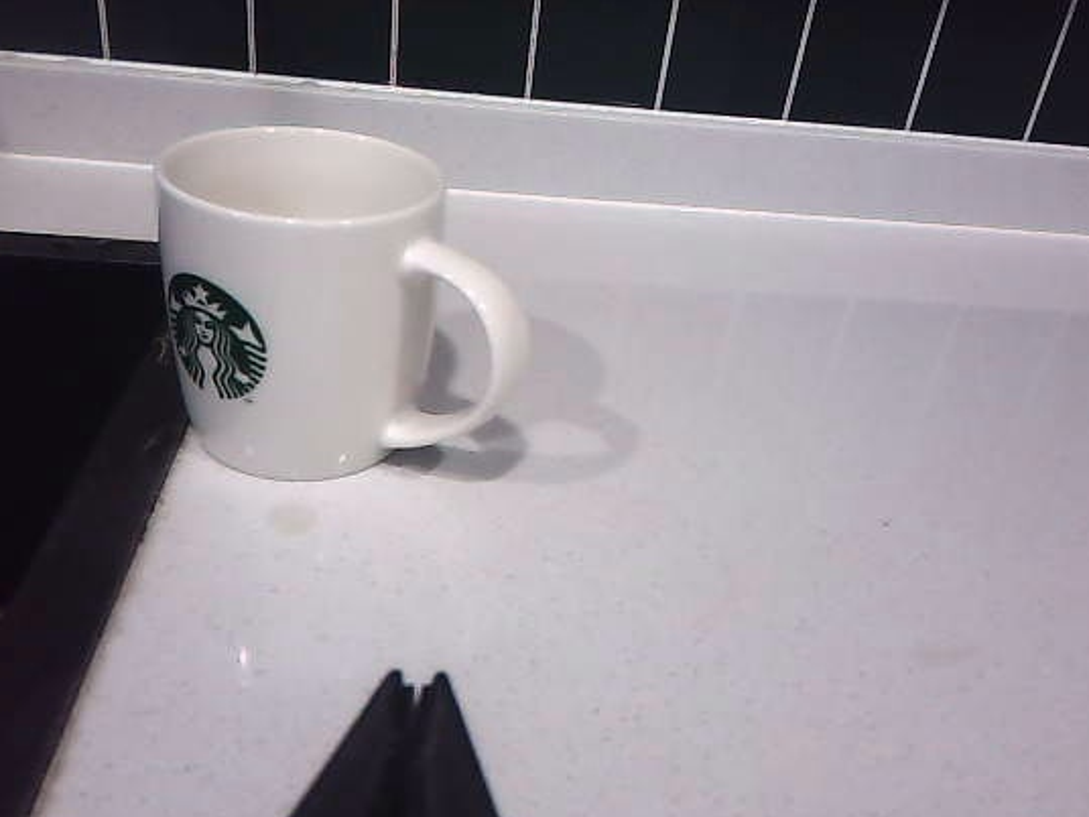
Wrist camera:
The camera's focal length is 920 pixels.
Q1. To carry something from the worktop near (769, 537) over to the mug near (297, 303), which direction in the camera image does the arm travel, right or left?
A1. Left.

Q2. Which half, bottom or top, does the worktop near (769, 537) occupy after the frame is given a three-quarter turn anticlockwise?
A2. Bottom.

